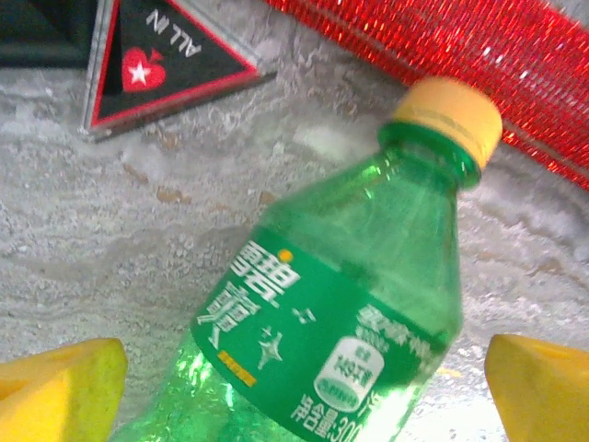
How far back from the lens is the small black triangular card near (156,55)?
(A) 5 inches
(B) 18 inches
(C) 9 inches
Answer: A
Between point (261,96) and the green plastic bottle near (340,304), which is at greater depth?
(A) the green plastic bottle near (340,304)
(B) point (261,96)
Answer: B
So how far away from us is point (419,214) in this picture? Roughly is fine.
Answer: 4 inches
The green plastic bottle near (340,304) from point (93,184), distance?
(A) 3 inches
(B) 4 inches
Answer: B
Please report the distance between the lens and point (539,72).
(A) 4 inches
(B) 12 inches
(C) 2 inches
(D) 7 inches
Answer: A
